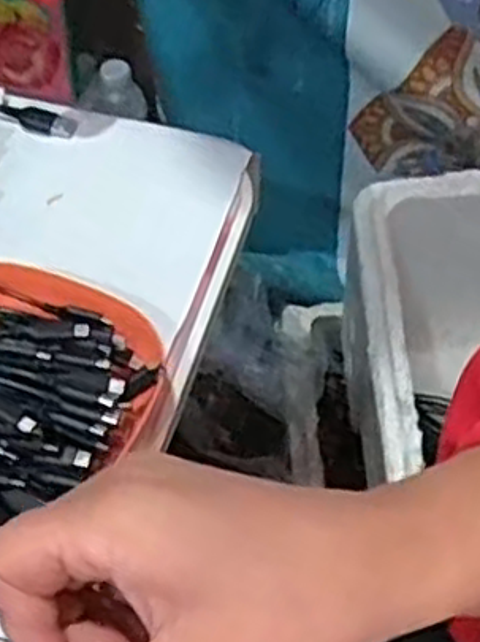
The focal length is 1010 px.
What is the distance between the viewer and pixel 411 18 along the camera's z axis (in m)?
0.79

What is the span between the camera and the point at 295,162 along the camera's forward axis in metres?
0.94

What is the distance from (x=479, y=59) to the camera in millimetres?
807

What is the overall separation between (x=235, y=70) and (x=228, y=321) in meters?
0.21

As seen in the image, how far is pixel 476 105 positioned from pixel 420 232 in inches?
5.05

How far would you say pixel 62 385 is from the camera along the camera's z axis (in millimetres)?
442

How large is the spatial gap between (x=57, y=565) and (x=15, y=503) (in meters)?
0.16

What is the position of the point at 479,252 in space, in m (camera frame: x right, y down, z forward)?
(0.192, -0.053, 0.822)

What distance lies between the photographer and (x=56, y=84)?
1018mm

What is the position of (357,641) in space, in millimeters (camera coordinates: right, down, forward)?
(32, 87, 270)

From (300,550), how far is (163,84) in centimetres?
66.3

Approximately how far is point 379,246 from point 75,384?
337mm

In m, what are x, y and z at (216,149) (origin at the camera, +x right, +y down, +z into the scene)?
(-0.014, -0.100, 0.607)

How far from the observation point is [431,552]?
0.937 feet

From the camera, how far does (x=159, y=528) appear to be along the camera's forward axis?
259 mm

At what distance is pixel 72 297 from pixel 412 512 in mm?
255

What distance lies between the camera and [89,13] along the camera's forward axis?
3.386ft

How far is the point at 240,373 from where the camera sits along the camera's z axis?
2.834ft
